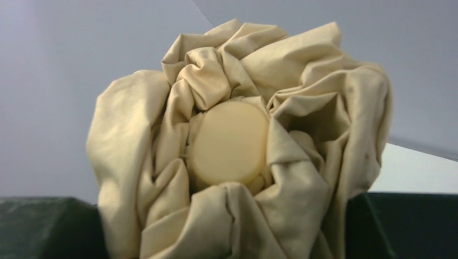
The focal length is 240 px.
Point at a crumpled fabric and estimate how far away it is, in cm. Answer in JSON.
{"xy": [302, 178], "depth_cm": 6.6}
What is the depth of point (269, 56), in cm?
9.1
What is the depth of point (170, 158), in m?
0.08
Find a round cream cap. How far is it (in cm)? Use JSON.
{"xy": [229, 142], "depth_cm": 8.0}
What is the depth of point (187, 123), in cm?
8.5
